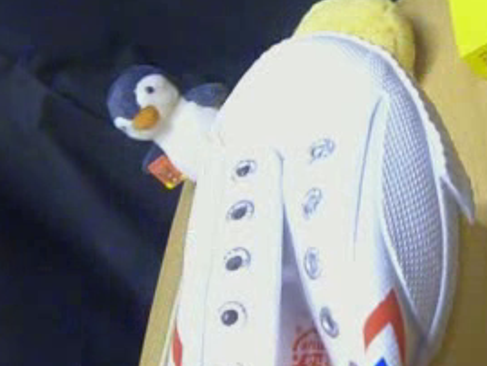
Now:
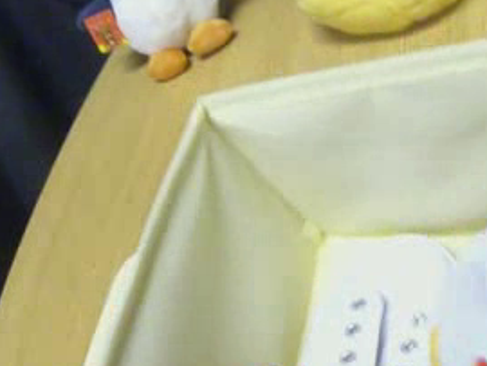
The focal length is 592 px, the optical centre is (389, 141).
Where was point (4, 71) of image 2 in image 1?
[106, 209]
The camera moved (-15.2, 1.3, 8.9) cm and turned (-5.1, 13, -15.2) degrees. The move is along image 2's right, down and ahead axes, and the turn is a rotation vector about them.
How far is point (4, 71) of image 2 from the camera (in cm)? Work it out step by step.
In image 1: (106, 209)
Lens distortion: too large to triangulate
Estimated depth ≈ 86.8 cm
